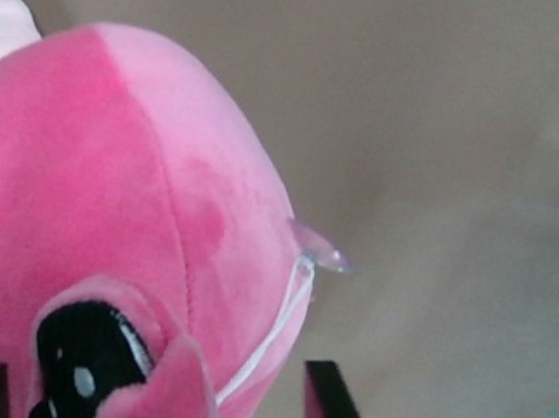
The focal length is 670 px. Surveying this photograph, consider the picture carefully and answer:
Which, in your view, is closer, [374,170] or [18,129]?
[18,129]

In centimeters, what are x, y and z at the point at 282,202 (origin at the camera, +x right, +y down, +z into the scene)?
(0.0, -0.2, 18.8)

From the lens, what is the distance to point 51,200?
159mm

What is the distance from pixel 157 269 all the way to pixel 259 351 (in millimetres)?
33

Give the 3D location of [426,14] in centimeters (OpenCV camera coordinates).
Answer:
(11.7, -15.6, 54.0)

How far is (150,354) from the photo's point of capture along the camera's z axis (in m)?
0.132

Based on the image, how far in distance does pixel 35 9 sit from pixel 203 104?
0.347 meters

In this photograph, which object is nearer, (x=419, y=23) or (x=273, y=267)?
(x=273, y=267)

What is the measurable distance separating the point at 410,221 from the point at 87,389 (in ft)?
1.759

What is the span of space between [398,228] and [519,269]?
0.148 m

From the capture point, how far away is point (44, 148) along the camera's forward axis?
164mm

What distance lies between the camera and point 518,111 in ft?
2.001

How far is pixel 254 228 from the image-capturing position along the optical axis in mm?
167

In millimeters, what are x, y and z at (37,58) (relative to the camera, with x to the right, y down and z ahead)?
(-69, -43, 181)

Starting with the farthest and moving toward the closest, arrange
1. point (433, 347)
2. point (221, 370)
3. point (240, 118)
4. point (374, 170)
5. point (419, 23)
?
1. point (433, 347)
2. point (374, 170)
3. point (419, 23)
4. point (240, 118)
5. point (221, 370)

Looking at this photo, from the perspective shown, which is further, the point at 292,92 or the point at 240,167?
the point at 292,92

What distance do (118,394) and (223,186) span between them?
0.057 metres

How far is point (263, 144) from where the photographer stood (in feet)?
1.866

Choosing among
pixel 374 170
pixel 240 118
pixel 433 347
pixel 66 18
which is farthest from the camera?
pixel 433 347

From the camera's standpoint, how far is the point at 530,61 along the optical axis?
0.586 metres

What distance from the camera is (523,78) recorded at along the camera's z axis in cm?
59.3

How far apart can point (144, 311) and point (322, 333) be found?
22.55 inches

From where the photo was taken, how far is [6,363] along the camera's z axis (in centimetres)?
15.3
